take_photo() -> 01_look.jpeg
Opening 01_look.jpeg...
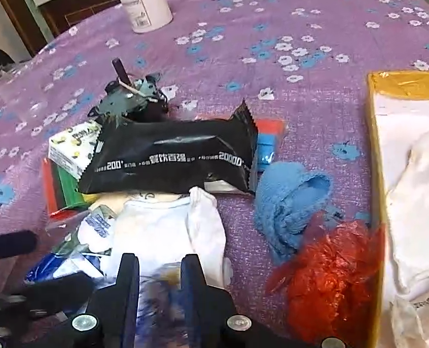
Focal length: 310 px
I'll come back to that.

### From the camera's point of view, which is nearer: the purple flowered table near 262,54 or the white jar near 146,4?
the purple flowered table

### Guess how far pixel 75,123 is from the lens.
about 36.5 centimetres

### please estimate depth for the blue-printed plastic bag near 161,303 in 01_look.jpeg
about 13.3 centimetres

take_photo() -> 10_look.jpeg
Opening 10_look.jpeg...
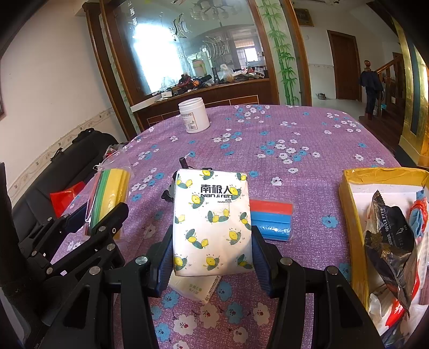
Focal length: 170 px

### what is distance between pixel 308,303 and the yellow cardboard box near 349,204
about 12.2 centimetres

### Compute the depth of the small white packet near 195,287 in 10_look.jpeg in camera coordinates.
about 13.7 centimetres

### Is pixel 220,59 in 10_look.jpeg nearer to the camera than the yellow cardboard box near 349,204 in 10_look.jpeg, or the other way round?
the yellow cardboard box near 349,204 in 10_look.jpeg

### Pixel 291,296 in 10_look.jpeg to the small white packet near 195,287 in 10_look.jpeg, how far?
about 11.3 centimetres

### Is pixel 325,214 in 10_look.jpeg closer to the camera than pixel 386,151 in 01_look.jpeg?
yes

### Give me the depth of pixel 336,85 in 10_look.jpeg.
about 280.7 centimetres

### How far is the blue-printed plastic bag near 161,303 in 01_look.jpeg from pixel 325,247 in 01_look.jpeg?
about 8.2 centimetres

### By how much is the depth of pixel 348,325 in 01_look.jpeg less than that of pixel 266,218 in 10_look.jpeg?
6.1 centimetres

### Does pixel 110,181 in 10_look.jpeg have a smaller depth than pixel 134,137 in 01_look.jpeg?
yes

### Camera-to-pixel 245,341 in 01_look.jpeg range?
about 7.3 centimetres

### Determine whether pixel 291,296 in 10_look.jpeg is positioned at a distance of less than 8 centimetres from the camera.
yes

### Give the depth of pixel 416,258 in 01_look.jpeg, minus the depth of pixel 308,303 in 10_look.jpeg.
4.7 centimetres

